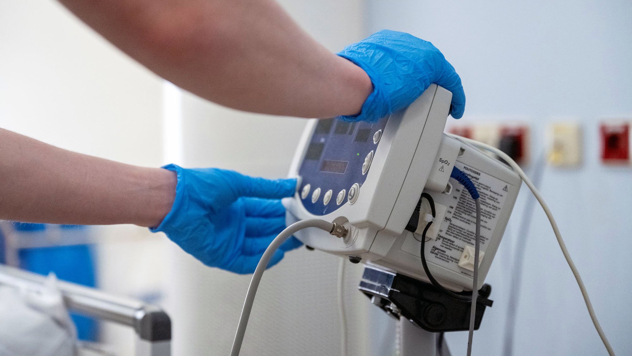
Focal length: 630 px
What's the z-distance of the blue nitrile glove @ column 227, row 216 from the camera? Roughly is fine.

87 centimeters

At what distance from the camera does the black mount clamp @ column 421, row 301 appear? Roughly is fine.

72 centimeters

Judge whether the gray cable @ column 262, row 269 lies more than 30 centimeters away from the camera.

Yes

